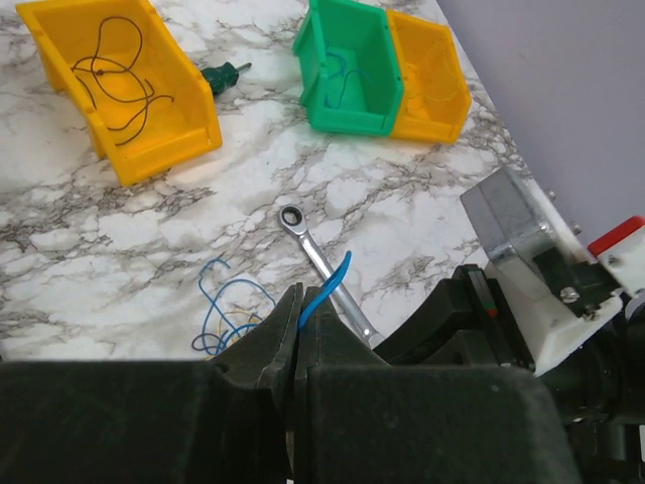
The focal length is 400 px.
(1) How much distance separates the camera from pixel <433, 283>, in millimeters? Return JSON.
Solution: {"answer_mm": 543}
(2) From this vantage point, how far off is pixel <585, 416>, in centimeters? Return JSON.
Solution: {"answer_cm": 19.5}
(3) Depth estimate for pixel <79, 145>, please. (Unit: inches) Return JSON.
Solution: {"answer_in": 16.5}
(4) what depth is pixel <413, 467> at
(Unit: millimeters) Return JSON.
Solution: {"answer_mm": 28}
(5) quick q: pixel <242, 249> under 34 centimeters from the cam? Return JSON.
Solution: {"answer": false}
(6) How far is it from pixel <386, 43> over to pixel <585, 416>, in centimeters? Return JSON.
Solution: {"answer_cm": 51.1}
